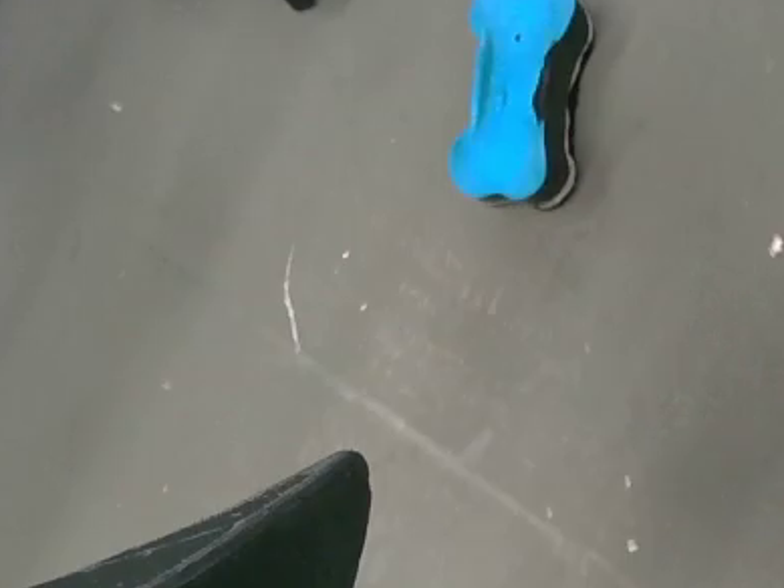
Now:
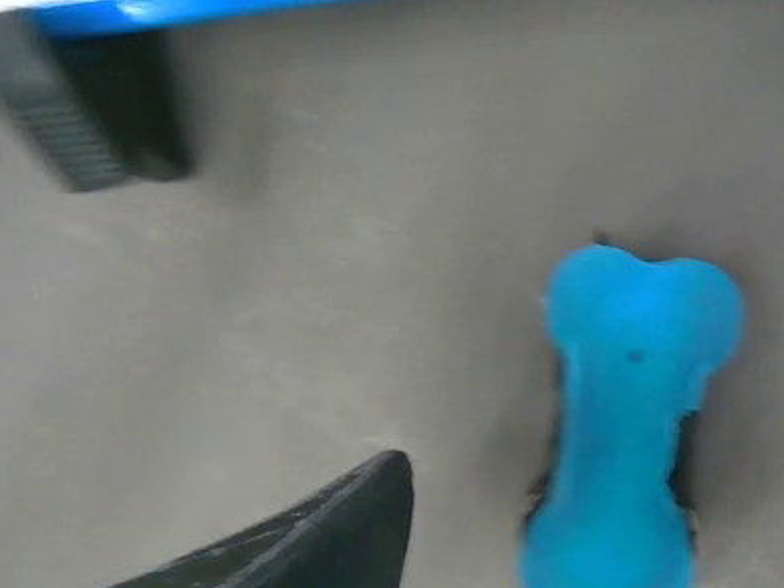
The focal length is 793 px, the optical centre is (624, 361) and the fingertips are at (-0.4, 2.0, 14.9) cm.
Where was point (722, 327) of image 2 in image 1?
[564, 14]
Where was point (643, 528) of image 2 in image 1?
[521, 137]
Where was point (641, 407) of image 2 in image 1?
[522, 67]
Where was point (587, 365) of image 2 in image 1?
[489, 42]
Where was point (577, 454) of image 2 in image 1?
[484, 94]
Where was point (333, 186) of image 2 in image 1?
[384, 1]
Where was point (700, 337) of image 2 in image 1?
[552, 22]
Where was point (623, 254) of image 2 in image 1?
out of view
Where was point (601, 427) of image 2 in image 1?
[499, 80]
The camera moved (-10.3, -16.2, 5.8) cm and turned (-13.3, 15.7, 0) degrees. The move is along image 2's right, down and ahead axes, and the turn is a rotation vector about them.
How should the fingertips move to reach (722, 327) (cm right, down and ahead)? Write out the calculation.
Match in image 1: (564, 14)
Lens distortion: small
Without the rotation = (564, 14) rotated by (13.3, -15.7, 0) degrees = (306, -271)
Disparity in y = -271 - 327 = -598 px
Pixels from centre = -271 - 361 = -632 px
Depth = (focal length × move down - pixels from centre × move ahead) / disparity = (793 × (-16.2) - (-632) × 5.8) / (-598) = (-12846.6 - (-3665.6)) / (-598) = -9181 / (-598) = 15.4 cm
Right of the camera = (x - centre x) × depth / focal length = (722 - 624) × 15.4 / 793 = 1.9 cm
Down from the camera = (y - centre y) × depth / focal length = (327 - 361) × 15.4 / 793 = -0.7 cm
Offset = (right, down, depth) - fingertips = (1.9, -0.7, 15.4) - (-0.4, 2.0, 14.9) = (2.3, -2.7, 0.5) cm
Would the fingertips close on that exact spot? no
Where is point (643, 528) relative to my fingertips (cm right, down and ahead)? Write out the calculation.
Match in image 1: (521, 137)
Lens distortion: small
Without the rotation = (521, 137) rotated by (13.3, -15.7, 0) degrees = (260, -111)
Disparity in y = -111 - 528 = -639 px
Pixels from centre = -111 - 361 = -472 px
Depth = (focal length × move down - pixels from centre × move ahead) / disparity = (793 × (-16.2) - (-472) × 5.8) / (-639) = (-12846.6 - (-2737.6)) / (-639) = -10109 / (-639) = 15.8 cm
Right of the camera = (x - centre x) × depth / focal length = (643 - 624) × 15.8 / 793 = 0.4 cm
Down from the camera = (y - centre y) × depth / focal length = (528 - 361) × 15.8 / 793 = 3.3 cm
Offset = (right, down, depth) - fingertips = (0.4, 3.3, 15.8) - (-0.4, 2.0, 14.9) = (0.8, 1.3, 0.9) cm
Would the fingertips close on that exact spot? maybe
